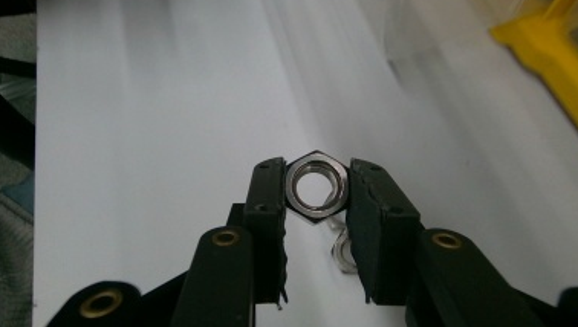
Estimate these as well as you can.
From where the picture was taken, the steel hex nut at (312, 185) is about 19cm away.
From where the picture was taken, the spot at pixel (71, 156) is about 23cm away.
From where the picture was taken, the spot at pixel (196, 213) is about 20cm away.
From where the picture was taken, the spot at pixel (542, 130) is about 18cm away.
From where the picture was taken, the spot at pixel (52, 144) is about 23cm away.
